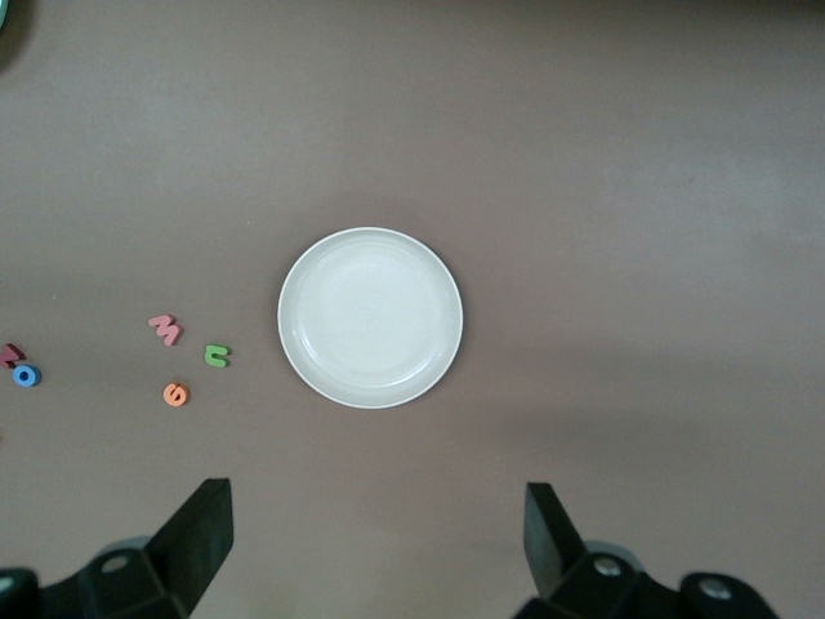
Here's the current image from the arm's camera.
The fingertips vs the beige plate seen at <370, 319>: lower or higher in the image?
lower
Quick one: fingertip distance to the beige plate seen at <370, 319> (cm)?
39.9 centimetres
